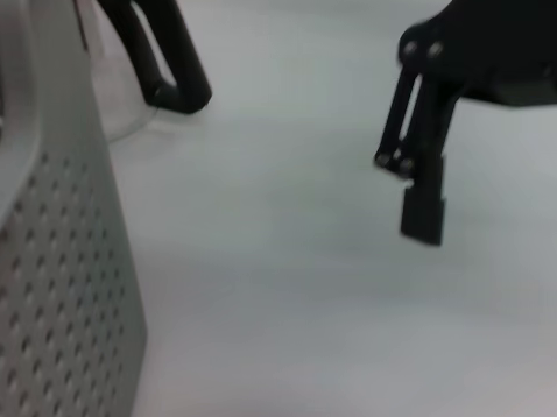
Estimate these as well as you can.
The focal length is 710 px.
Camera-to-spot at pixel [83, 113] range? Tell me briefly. The depth of the spot at pixel [83, 113] is 230mm.
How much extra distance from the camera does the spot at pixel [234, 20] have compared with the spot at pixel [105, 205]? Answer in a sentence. Along the optical axis, the spot at pixel [234, 20] lies beyond the spot at pixel [105, 205] by 301mm.
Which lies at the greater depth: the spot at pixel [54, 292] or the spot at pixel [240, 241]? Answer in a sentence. Of the two, the spot at pixel [54, 292] and the spot at pixel [240, 241], the farther is the spot at pixel [240, 241].
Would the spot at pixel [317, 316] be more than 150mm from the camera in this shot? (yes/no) yes
